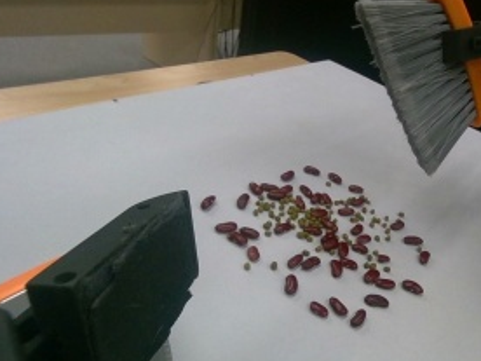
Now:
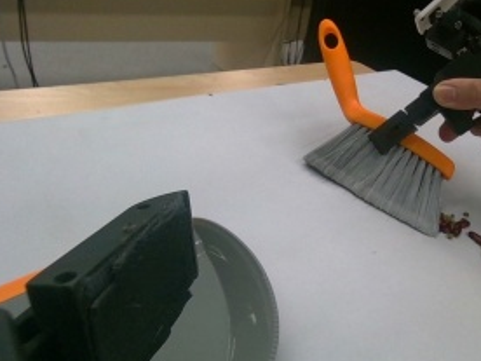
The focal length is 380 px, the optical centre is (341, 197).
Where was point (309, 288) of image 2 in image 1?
[226, 322]
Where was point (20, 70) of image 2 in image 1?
out of view
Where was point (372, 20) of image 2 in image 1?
[307, 6]
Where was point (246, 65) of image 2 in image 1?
[180, 58]
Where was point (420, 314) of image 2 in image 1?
[352, 336]
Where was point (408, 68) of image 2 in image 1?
[347, 56]
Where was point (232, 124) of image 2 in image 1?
[142, 134]
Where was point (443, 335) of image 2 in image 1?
[376, 356]
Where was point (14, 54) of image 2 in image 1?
out of view
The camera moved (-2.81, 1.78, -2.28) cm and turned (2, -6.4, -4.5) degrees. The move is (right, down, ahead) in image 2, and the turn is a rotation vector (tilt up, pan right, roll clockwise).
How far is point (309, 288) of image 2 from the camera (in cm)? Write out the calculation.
Match in image 1: (226, 322)
Lens distortion: small
Corrected for the turn = (226, 322) rotated by (-2, 6.4, 4.5) degrees = (260, 325)
Parallax in x = 260 - 309 = -49 px
Pixels from centre = 260 - 341 = -81 px
Depth = (focal length * move right - pixels from centre * move ahead) / parallax = (380 * (-2.81) - (-81) * (-2.28)) / (-49) = (-1067.8 - 184.68) / (-49) = -1252.48 / (-49) = 25.6 cm
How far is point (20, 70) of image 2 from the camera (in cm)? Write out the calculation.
Match in image 1: out of view, so can't triangulate
Depth ~ 123.6 cm
